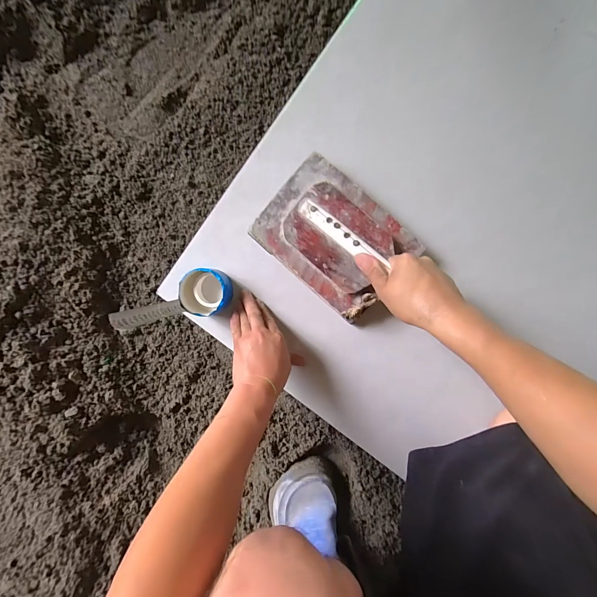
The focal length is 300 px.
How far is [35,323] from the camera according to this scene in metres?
0.472

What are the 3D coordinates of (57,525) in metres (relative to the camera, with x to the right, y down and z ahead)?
(-0.393, 0.370, 0.489)

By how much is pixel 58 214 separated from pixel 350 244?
0.458 metres

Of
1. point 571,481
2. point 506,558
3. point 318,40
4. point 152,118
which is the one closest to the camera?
point 571,481

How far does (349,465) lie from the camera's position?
0.539 metres

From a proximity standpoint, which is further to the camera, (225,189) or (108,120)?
(108,120)

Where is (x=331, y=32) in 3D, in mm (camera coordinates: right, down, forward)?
(49, -402, 453)

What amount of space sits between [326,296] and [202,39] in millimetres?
498

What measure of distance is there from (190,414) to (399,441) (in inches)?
14.38

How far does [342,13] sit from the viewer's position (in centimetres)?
45.0

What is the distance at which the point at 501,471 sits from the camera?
38.8 centimetres

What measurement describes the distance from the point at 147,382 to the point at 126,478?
0.193 meters

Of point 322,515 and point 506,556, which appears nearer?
point 506,556

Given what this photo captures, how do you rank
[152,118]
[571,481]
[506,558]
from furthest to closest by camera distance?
1. [152,118]
2. [506,558]
3. [571,481]

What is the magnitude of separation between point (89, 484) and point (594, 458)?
0.697 metres

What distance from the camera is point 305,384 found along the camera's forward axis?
1.640 feet

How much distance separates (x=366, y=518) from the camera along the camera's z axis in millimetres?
518

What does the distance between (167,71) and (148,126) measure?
3.87 inches

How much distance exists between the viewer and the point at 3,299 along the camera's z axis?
45.5 cm

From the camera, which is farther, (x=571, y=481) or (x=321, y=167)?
(x=321, y=167)

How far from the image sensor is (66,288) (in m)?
0.476

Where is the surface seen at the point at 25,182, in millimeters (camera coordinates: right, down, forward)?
(-425, -181, 467)

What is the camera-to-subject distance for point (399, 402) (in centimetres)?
51.7
